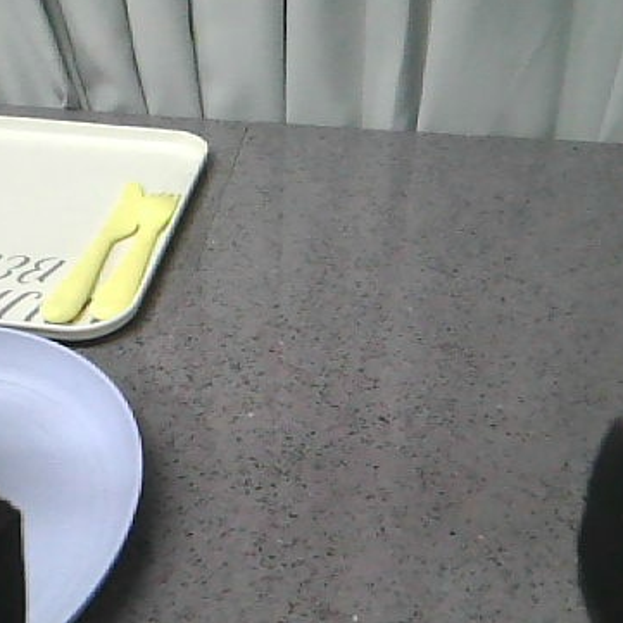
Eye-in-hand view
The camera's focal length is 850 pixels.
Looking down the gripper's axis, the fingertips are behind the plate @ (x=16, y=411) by 277 millimeters.
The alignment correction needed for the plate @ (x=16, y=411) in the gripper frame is 135 millimeters to the left and 129 millimeters down.
